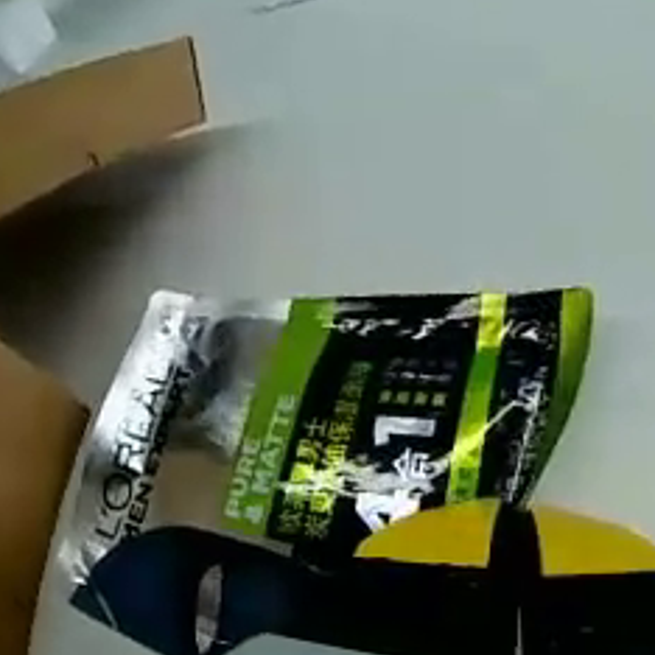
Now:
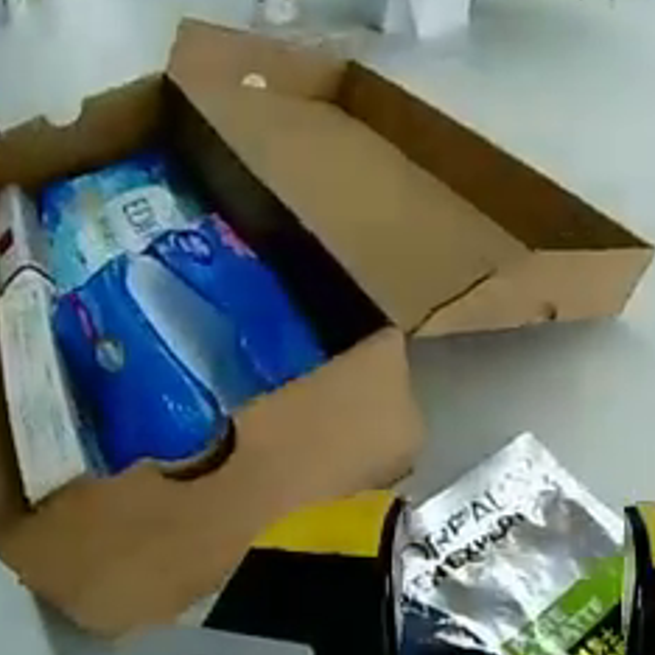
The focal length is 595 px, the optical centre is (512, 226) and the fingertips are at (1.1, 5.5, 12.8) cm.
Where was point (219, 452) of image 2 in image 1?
out of view
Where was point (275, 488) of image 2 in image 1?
out of view
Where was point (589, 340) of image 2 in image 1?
[202, 167]
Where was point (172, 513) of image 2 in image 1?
out of view
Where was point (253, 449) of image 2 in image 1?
out of view
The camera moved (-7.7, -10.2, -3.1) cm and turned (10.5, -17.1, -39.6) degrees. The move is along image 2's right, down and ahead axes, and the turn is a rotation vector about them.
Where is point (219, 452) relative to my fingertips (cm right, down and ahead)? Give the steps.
Match in image 1: out of view, so can't triangulate
Depth by eye: about 15.1 cm
Right of the camera: about -8.6 cm
Down from the camera: about 6.6 cm
From the fingertips = (right, down, depth) - fingertips = (-8.6, 6.6, 15.1) - (1.1, 5.5, 12.8) = (-9.7, 1.1, 2.3) cm
Would the fingertips close on that exact spot? no
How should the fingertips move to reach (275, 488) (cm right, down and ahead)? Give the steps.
Match in image 1: out of view, so can't triangulate
Depth by eye: about 17.1 cm
Right of the camera: about -7.8 cm
Down from the camera: about 8.6 cm
From the fingertips = (right, down, depth) - fingertips = (-7.8, 8.6, 17.1) - (1.1, 5.5, 12.8) = (-8.9, 3.1, 4.3) cm
Would the fingertips close on that exact spot? no
